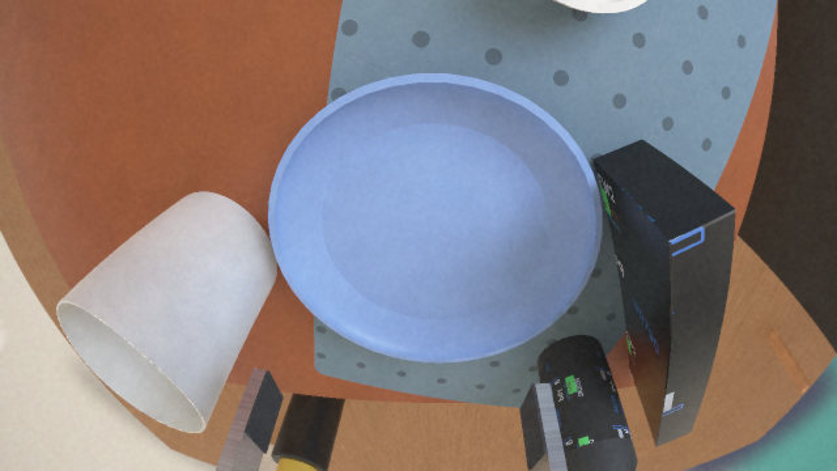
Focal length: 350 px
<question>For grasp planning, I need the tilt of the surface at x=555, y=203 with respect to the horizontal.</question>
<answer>approximately 24 degrees</answer>
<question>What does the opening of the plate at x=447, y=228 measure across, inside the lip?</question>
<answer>approximately 185 millimeters</answer>
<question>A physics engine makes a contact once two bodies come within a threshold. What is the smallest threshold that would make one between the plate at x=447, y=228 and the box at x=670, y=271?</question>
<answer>approximately 6 millimeters</answer>
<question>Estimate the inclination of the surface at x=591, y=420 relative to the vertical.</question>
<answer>approximately 0 degrees</answer>
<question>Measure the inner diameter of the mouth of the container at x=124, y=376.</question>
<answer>approximately 104 millimeters</answer>
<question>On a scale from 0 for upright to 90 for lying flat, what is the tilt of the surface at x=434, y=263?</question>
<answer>approximately 90 degrees</answer>
